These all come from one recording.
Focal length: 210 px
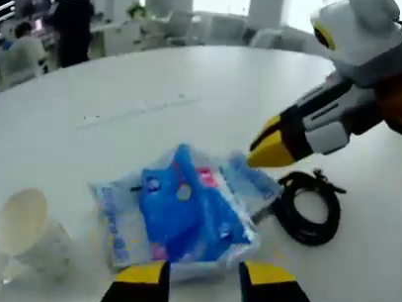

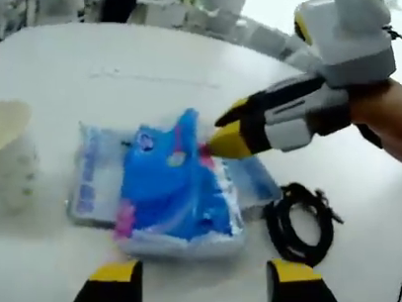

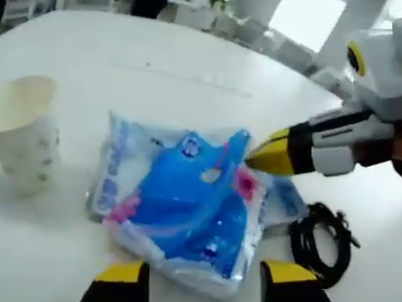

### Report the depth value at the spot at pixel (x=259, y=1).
The depth is 3.95 metres.

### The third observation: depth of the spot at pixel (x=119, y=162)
The spot at pixel (x=119, y=162) sits about 0.17 metres away.

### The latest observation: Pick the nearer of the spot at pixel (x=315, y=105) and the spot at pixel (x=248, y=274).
The closer one is the spot at pixel (x=248, y=274).

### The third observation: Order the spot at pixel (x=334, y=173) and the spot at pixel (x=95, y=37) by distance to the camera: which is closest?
The spot at pixel (x=334, y=173), I think.

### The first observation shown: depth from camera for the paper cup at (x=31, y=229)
Roughly 0.12 metres.

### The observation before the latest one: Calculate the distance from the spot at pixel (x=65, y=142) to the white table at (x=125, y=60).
Around 0.29 metres.

